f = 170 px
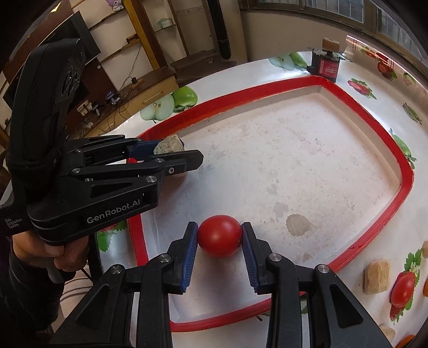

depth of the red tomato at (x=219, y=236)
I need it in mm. About 102 mm.
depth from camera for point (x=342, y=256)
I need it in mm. About 92 mm.
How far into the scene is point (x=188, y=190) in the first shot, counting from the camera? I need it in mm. About 162 mm.
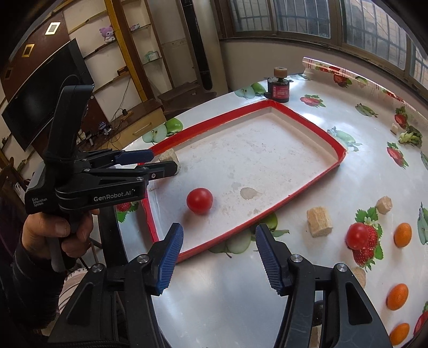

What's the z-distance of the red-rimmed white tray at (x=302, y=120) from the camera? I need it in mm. About 260 mm.
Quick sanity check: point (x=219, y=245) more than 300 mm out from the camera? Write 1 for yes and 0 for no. 0
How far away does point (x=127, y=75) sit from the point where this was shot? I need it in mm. About 1394 mm.
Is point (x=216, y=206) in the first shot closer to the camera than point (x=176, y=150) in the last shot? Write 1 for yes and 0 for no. 1
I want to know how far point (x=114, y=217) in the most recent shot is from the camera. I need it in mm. About 199 mm.
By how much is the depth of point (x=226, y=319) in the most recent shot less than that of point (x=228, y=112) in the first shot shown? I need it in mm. 68 mm.
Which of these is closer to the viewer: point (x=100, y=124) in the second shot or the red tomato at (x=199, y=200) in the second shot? The red tomato at (x=199, y=200) in the second shot.
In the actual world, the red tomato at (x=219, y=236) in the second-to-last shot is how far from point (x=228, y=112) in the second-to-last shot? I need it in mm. About 157 mm.
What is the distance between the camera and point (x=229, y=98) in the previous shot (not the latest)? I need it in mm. About 183 mm.
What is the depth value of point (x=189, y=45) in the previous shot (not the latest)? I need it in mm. About 1373 mm.
